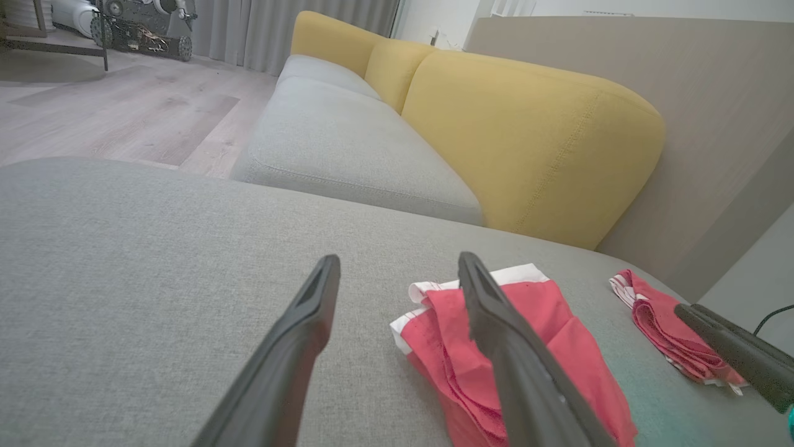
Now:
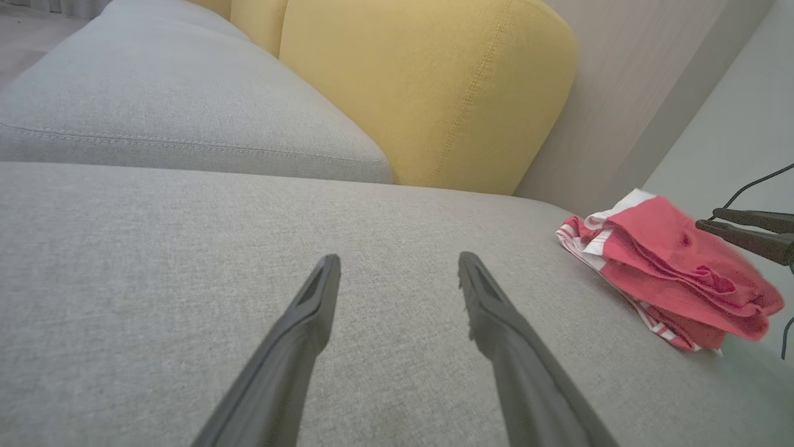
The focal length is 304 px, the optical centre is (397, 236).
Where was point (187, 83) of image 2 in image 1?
[352, 143]
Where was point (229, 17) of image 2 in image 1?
[364, 76]
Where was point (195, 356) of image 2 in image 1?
[388, 287]
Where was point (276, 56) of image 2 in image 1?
[400, 112]
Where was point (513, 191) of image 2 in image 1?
[595, 246]
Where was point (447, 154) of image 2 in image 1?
[532, 208]
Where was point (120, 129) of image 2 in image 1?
[318, 172]
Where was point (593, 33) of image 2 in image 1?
[685, 115]
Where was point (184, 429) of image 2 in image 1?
[387, 309]
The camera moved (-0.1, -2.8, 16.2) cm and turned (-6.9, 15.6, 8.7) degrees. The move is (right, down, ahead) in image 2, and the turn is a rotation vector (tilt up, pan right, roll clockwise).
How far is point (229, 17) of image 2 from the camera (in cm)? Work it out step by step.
Match in image 1: (364, 76)
Lens distortion: too large to triangulate
Depth ≈ 196.3 cm
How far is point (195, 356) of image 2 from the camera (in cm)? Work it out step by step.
Match in image 1: (388, 287)
Lens distortion: small
Without the rotation = (388, 287) rotated by (6.9, -15.6, -8.7) degrees = (309, 258)
Disparity in x = 309 − 195 = 114 px
Pixels from centre = 309 − 397 = -88 px
Depth = (focal length × move right − pixels from centre × move ahead) / disparity = (304 × (-0.1) − (-88) × 16.2) / 114 = (-30.4 − (-1425.6)) / 114 = 1395.2 / 114 = 12.2 cm
